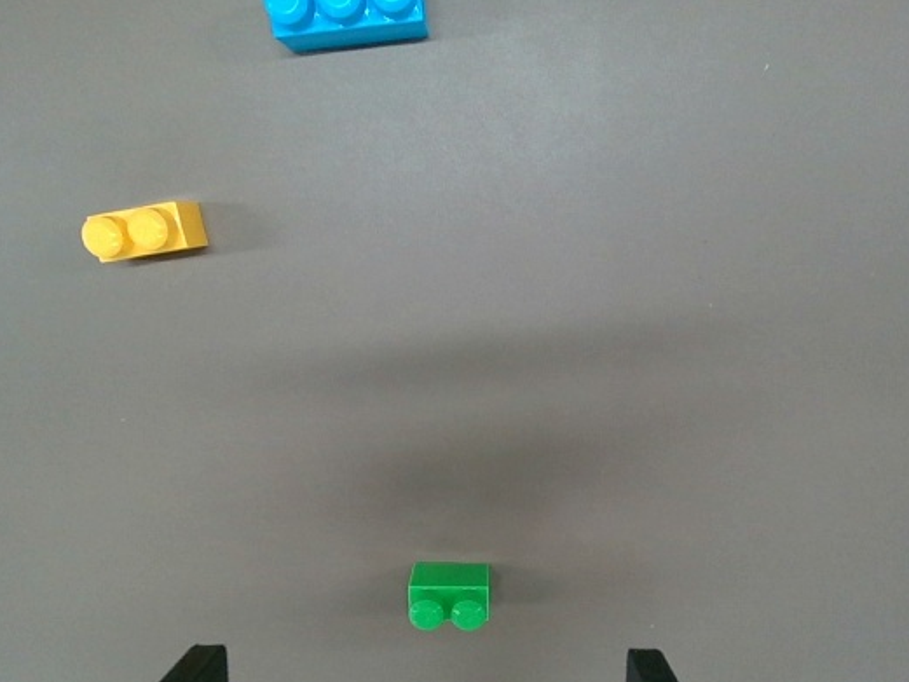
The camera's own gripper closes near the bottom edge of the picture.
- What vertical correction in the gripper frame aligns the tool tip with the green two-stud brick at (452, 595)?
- 0.111 metres down
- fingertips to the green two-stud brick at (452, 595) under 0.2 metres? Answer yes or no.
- no
